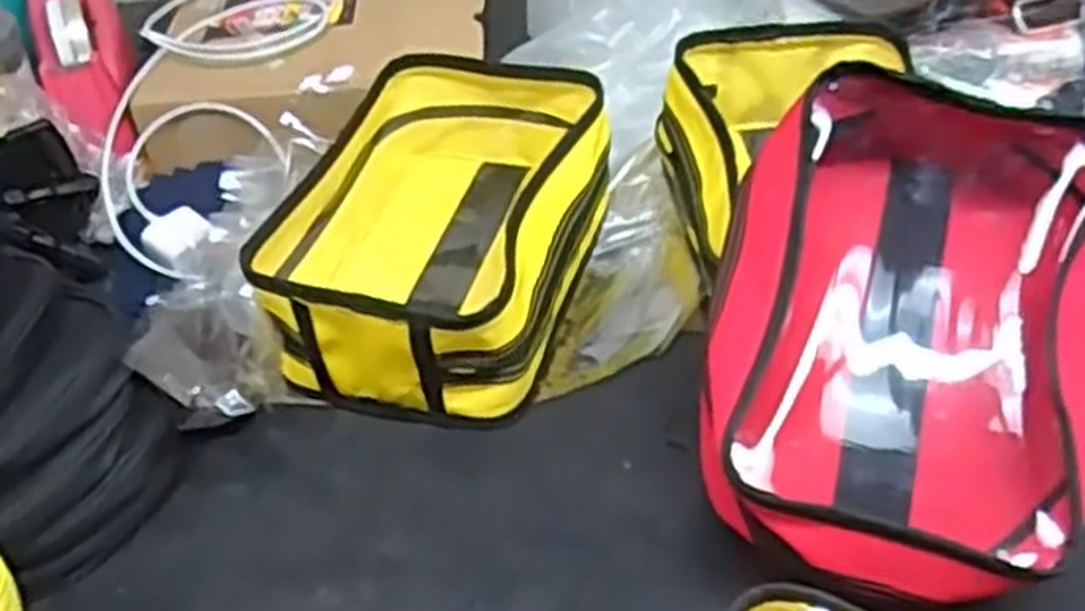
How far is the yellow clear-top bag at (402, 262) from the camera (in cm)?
69.5
